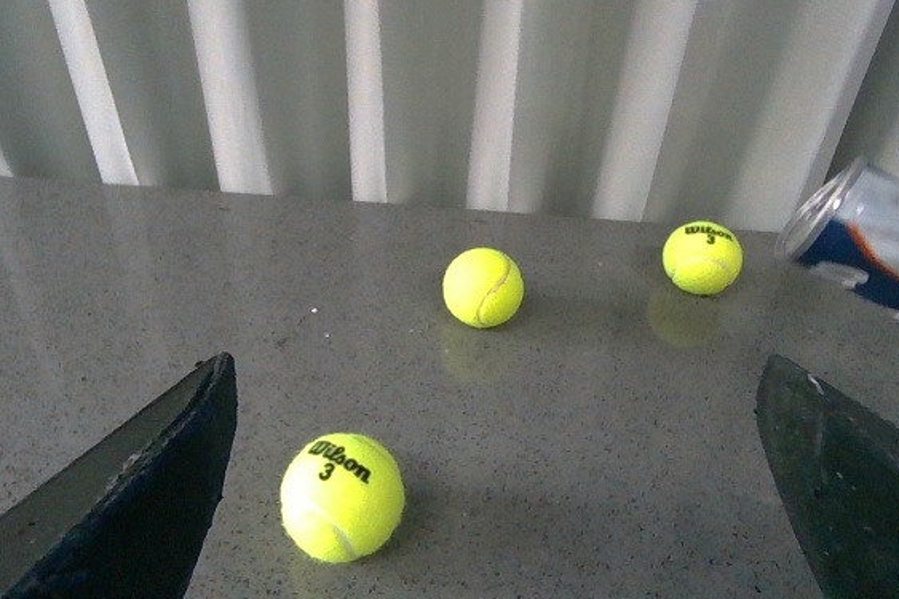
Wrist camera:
Input: How should I move — left/right, up/down — so the gripper aims at the tennis ball at (x=344, y=494), in centimetres? No need to be exact.
Output: Left: 6 centimetres, down: 21 centimetres.
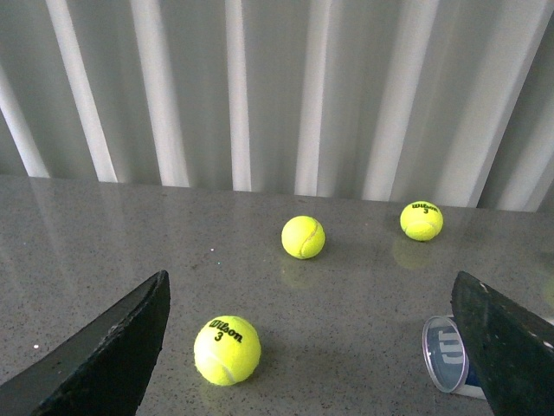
Input: How should I move — left/right, up/down — so the gripper aims at the tennis ball at (x=228, y=350), in centimetres? No need to be exact.
Output: Left: 6 centimetres, down: 21 centimetres.
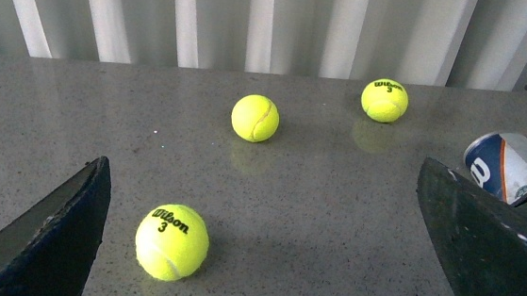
Input: How should I move — left/right, up/down — so the gripper aims at the tennis ball at (x=172, y=237), in centimetres? No need to be exact.
Output: Left: 6 centimetres, down: 20 centimetres.
